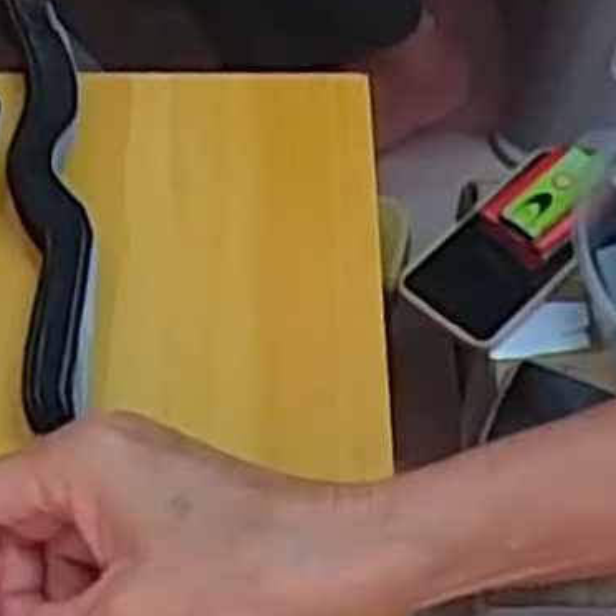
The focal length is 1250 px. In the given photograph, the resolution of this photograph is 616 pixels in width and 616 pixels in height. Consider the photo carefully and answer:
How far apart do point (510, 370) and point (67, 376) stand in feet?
1.490

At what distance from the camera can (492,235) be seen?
32.72 inches

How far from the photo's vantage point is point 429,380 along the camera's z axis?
0.943m

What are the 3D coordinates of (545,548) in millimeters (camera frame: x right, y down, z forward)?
(65, 66, 344)

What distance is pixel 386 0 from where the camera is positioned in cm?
103.0

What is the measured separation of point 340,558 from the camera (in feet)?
1.054

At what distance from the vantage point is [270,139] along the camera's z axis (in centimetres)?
47.3

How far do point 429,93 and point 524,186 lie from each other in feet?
1.076

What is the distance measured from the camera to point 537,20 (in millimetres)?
1138

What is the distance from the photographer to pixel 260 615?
31.6 cm

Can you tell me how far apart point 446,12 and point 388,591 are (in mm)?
882

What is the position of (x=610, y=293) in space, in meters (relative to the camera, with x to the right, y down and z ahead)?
(0.185, -0.008, 0.775)

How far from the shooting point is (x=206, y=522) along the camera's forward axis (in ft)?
1.058

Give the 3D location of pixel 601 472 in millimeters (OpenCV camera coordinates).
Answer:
(79, 44, 339)

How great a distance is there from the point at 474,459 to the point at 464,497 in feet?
0.041

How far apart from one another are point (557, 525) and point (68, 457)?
13.3 cm

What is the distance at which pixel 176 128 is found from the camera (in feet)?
1.565
